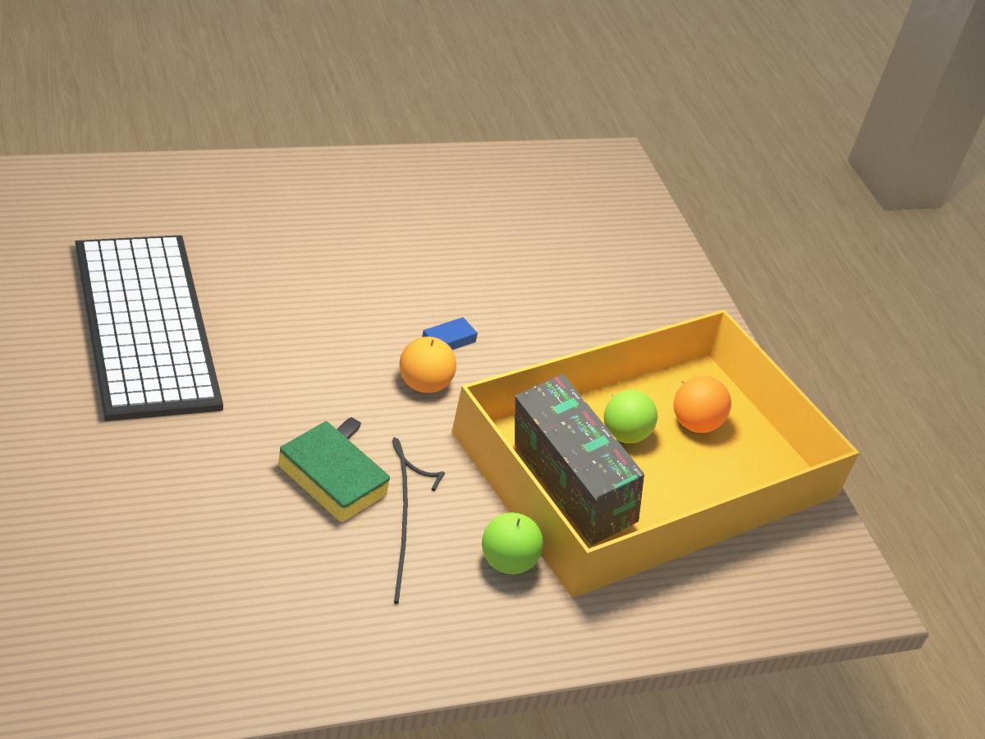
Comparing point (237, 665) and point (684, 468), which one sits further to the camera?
point (684, 468)

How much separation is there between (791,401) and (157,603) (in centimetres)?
77.5

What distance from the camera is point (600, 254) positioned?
2031 millimetres

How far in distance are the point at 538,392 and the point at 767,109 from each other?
6.842ft

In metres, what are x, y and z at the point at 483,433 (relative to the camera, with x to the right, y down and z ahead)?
(-0.010, 0.070, 1.671)

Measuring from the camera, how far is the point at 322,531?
1599 mm

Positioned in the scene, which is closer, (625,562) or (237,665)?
(237,665)

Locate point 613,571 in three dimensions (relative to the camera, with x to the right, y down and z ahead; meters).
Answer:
(0.128, 0.214, 1.600)

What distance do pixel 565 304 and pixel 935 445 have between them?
1.153 meters

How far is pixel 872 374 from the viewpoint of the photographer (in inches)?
115.06

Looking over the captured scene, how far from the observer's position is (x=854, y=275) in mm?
3148

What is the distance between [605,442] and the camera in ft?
5.343

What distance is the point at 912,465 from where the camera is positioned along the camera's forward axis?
2.755m

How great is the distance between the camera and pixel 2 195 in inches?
75.00

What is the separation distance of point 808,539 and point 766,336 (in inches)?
50.30

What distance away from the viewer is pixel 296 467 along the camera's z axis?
5.341ft

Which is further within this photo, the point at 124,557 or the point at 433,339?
the point at 433,339
